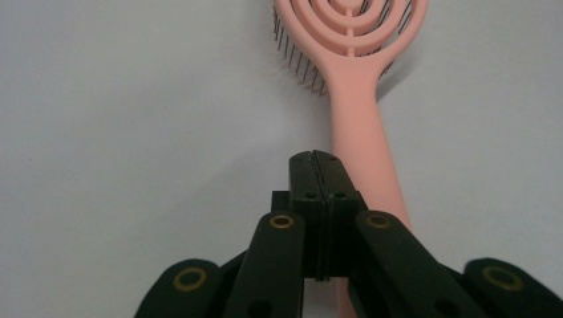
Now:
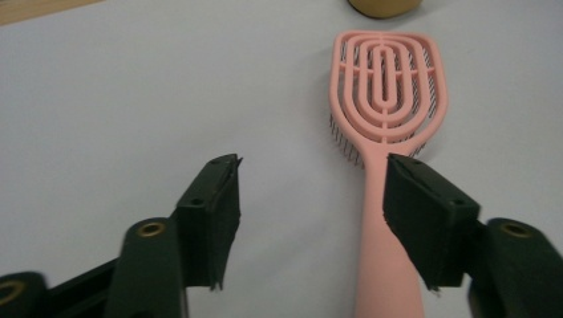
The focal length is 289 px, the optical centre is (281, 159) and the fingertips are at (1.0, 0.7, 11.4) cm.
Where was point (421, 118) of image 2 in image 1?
[395, 22]
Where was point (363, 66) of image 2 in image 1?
out of view
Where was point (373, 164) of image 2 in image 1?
[339, 84]
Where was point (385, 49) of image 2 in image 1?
out of view
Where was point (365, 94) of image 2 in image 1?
out of view
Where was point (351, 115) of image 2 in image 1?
[306, 18]
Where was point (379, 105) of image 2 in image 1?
[341, 4]
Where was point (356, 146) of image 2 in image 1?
[315, 61]
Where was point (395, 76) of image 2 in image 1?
out of view
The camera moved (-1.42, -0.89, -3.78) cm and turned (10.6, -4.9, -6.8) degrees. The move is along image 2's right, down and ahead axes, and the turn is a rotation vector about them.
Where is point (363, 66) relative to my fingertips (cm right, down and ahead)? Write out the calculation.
In image 1: out of view, so can't triangulate
Estimated depth ≈ 19.7 cm
Right of the camera = (x - centre x) · depth / focal length = (363 - 281) · 19.7 / 289 = 5.6 cm
Down from the camera = (y - centre y) · depth / focal length = (66 - 159) · 19.7 / 289 = -6.3 cm
From the fingertips = (right, down, depth) - fingertips = (5.6, -6.3, 19.7) - (1.0, 0.7, 11.4) = (4.6, -7.0, 8.3) cm
Between the fingers? no
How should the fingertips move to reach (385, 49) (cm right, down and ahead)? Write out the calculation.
In image 1: out of view, so can't triangulate
Estimated depth ≈ 20.9 cm
Right of the camera = (x - centre x) · depth / focal length = (385 - 281) · 20.9 / 289 = 7.5 cm
Down from the camera = (y - centre y) · depth / focal length = (49 - 159) · 20.9 / 289 = -8.0 cm
From the fingertips = (right, down, depth) - fingertips = (7.5, -8.0, 20.9) - (1.0, 0.7, 11.4) = (6.5, -8.7, 9.5) cm
Between the fingers? no
